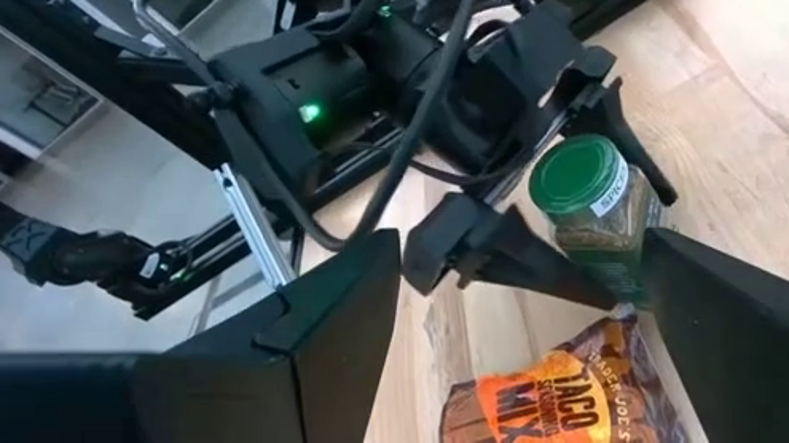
remaining stroke from the jaw tips to the green-lidded spice jar ... 4 inches
the green-lidded spice jar left-right relation to gripper ... Right
